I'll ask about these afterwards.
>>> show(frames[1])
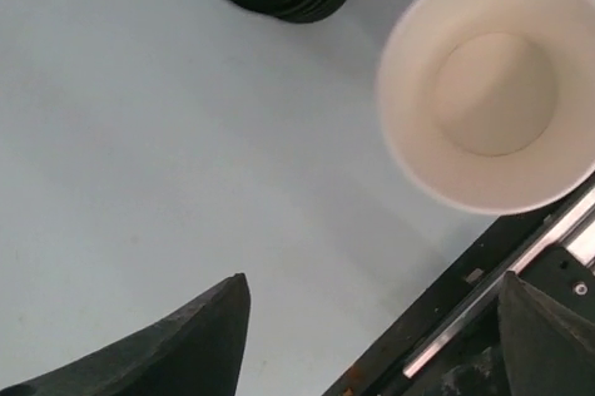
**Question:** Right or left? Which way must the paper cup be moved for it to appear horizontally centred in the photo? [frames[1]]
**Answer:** Left

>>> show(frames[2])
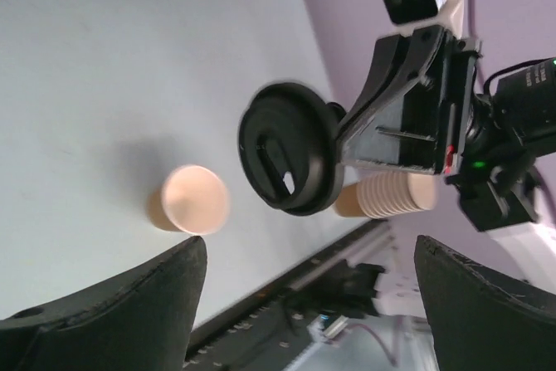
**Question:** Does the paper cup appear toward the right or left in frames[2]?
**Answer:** Left

